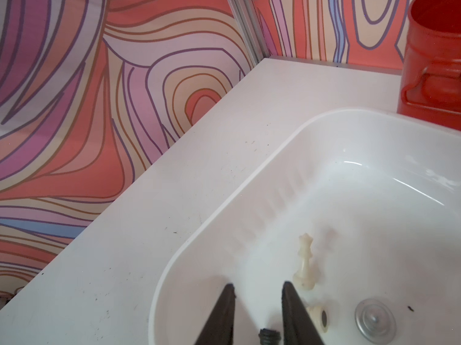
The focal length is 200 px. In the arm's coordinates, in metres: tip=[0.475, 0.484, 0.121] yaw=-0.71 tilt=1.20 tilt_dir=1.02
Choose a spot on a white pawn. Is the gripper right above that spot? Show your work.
White pawn: pixel (303, 279)
Going straight down, the gripper lands at: (306, 323)
Offset right in the image: about 0.002 m
Offset up in the image: about 0.031 m
Image right, in the arm's axes = (cos(yaw), sin(yaw)) = (cos(-0.71), sin(-0.71)) = (0.758, -0.652)
Image up, in the arm's axes = (-sin(yaw), cos(yaw)) = (0.652, 0.758)
Move = offset right * image right + offset up * image up = 0.002 * (0.758, -0.652) + 0.031 * (0.652, 0.758) = (0.022, 0.022) m
Goal = tip + move = (0.475, 0.484) + (0.022, 0.022) = (0.497, 0.506) m
Length of the move = sqrt(0.022^2 + 0.022^2) = 0.031 m
Lined up (within 0.02 m)? 0.031 >= 0.02, so no
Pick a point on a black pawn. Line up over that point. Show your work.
Black pawn: pixel (270, 337)
Going straight down, the gripper lands at: (306, 323)
Offset right in the image: about -0.028 m
Offset up in the image: about -0.008 m
Image right, in the arm's axes = (cos(yaw), sin(yaw)) = (cos(-0.71), sin(-0.71)) = (0.758, -0.652)
Image up, in the arm's axes = (-sin(yaw), cos(yaw)) = (0.652, 0.758)
Move = offset right * image right + offset up * image up = -0.028 * (0.758, -0.652) + (-0.008) * (0.652, 0.758) = (-0.026, 0.012) m
Goal = tip + move = (0.475, 0.484) + (-0.026, 0.012) = (0.449, 0.496) m
Length of the move = sqrt((-0.026)^2 + 0.012^2) = 0.029 m
Lined up before the move (within 0.02 m)? 0.029 >= 0.02, so no
